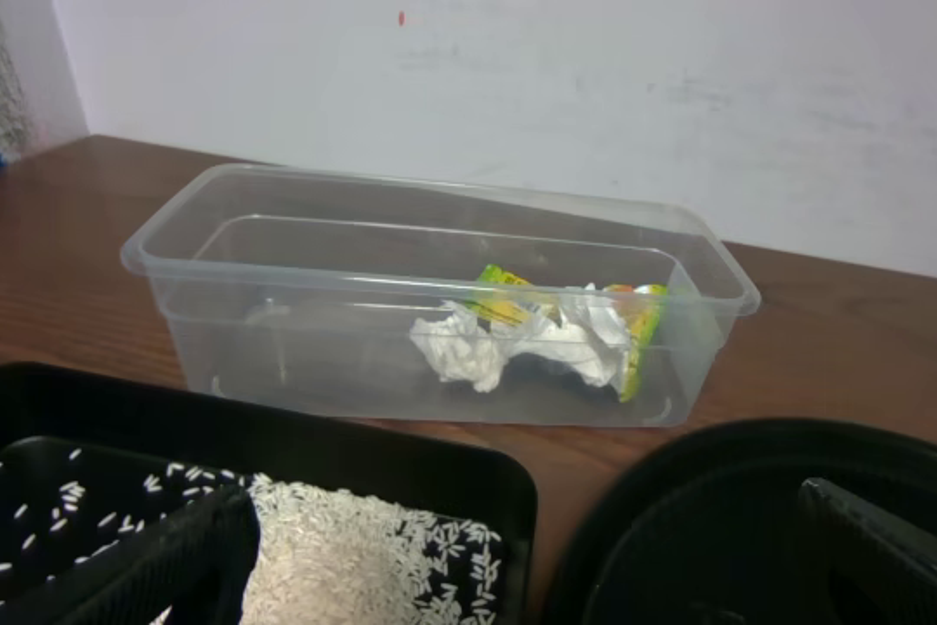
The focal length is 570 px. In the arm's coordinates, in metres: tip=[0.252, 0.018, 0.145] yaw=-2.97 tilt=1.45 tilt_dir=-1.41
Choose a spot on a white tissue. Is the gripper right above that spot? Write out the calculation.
White tissue: pixel (484, 339)
Spot straight below the gripper: below the picture
Gap right in the picture ≈ -0.006 m
Gap up in the picture ≈ 0.181 m
Picture right, in the arm's axes = (cos(yaw), sin(yaw)) = (cos(-2.97), sin(-2.97)) = (-0.985, -0.171)
Picture up, in the arm's axes = (-sin(yaw), cos(yaw)) = (0.171, -0.985)
Move = gap right * picture right + gap up * picture up = -0.006 * (-0.985, -0.171) + 0.181 * (0.171, -0.985) = (0.037, -0.177) m
Target = tip + move = (0.252, 0.018) + (0.037, -0.177) = (0.289, -0.159) m
Length of the move = sqrt(0.037^2 + (-0.177)^2) = 0.181 m
Lined up (within 0.02 m)? 0.181 >= 0.02, so no
